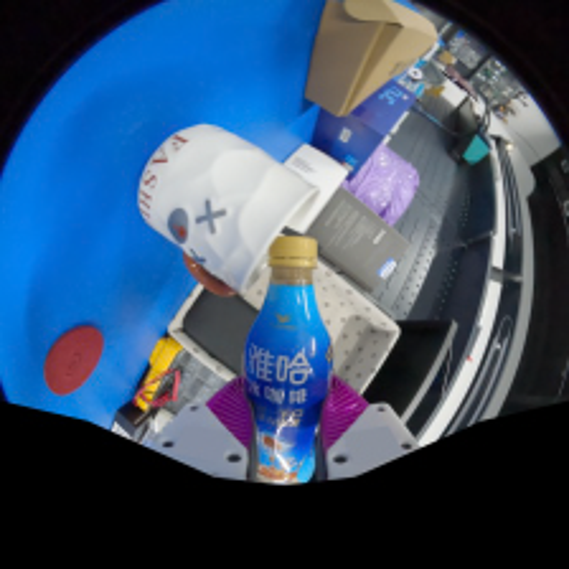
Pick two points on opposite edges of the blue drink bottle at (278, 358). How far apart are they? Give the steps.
Actual size ≈ 4.4 cm
Edges: (245, 358), (331, 358)
Size in pixels = 331 - 245 = 86 px
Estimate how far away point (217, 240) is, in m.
0.10
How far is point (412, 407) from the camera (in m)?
0.32
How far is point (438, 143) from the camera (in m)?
0.84
